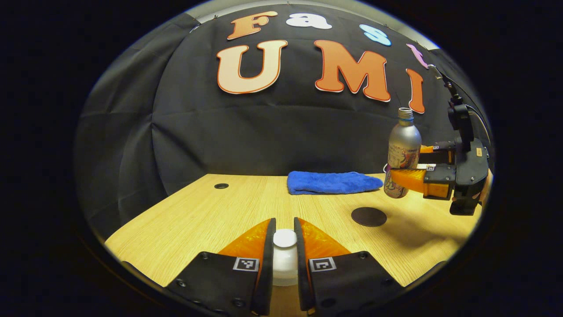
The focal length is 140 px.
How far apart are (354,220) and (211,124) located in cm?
63.3

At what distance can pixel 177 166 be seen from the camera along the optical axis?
53.2cm

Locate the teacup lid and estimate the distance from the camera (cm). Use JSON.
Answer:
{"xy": [284, 240], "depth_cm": 10.0}

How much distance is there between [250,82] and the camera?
18.85 inches

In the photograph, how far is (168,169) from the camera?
51.6 centimetres

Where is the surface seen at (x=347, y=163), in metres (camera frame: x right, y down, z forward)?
(0.284, 0.009, 0.576)

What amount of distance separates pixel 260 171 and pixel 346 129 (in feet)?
1.38

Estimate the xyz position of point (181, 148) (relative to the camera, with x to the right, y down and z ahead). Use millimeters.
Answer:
(-466, -71, 521)

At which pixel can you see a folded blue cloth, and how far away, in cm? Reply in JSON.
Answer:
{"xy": [332, 182], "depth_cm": 46.9}

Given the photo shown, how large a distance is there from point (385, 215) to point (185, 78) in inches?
37.70

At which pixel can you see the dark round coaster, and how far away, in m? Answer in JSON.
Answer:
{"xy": [368, 216], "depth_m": 0.279}

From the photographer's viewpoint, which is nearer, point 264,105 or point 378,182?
point 378,182

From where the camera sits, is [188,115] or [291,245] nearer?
[291,245]

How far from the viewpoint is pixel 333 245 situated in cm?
8.6

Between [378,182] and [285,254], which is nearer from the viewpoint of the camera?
[285,254]

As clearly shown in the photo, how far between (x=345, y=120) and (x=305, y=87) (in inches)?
8.43

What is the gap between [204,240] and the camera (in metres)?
0.20

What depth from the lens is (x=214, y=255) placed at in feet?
0.21

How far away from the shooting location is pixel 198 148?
541mm

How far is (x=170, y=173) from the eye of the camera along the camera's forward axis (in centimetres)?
52.5
